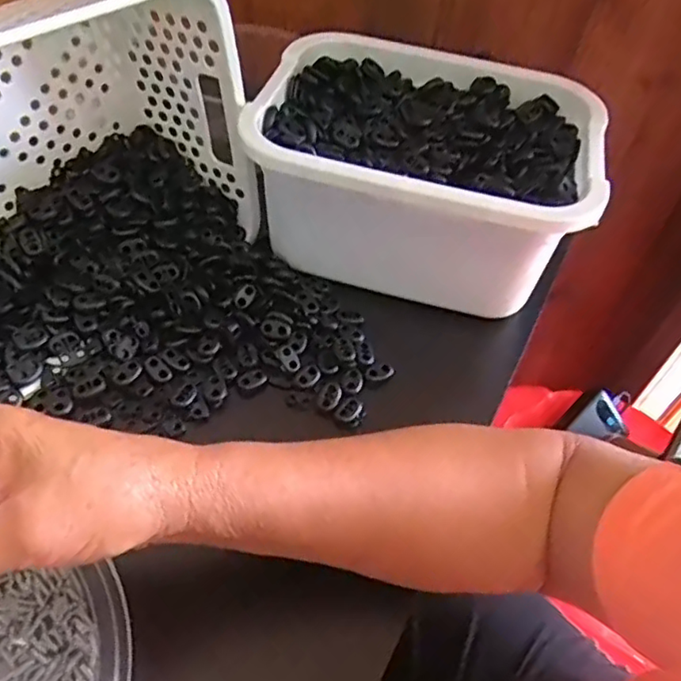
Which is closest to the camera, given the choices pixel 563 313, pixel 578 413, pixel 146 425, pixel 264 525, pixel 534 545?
pixel 264 525

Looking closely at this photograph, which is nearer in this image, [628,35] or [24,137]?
[24,137]

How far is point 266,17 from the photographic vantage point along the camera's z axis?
935 mm

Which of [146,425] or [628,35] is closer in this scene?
[146,425]

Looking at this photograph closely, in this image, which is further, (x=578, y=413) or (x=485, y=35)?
(x=578, y=413)

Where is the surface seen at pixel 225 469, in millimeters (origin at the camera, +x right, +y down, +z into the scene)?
(-52, 58, 283)

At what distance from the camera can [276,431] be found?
422mm

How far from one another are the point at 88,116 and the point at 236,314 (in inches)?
7.71

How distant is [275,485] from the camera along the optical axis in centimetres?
29.0

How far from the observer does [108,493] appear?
0.829 feet

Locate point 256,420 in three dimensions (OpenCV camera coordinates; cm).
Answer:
(-5.7, 5.5, 42.7)

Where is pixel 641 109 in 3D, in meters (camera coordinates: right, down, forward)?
(0.341, -0.262, 0.713)

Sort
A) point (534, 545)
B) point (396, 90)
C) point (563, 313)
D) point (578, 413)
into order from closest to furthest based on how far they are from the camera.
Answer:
point (534, 545)
point (396, 90)
point (578, 413)
point (563, 313)

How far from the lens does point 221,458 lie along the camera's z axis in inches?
11.32

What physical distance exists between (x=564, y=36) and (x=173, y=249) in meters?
0.447

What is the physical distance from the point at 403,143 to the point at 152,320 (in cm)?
22.5

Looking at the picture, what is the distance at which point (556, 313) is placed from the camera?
1.140 meters

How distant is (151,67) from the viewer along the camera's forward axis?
47.9 centimetres

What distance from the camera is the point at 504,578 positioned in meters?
0.330

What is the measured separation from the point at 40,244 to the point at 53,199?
36 millimetres

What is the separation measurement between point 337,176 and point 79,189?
0.671ft

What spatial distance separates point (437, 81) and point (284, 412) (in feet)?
0.948

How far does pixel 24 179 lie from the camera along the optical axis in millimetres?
465
